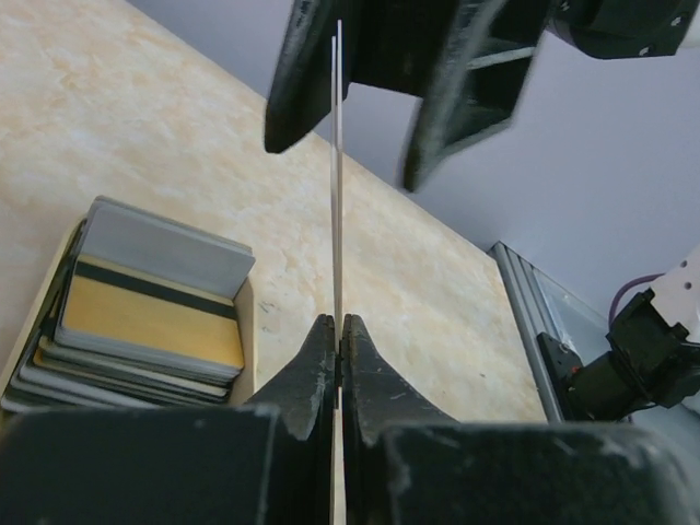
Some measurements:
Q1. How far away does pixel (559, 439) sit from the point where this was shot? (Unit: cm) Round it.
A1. Approximately 3 centimetres.

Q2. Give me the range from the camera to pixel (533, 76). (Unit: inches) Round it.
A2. Approximately 25 inches.

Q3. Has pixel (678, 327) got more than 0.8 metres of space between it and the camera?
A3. Nope.

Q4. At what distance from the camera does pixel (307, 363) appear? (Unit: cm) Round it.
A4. Approximately 10 centimetres.

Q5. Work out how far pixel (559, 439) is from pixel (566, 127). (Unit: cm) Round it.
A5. Approximately 73 centimetres.

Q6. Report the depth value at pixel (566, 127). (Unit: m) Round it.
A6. Approximately 0.67 metres.

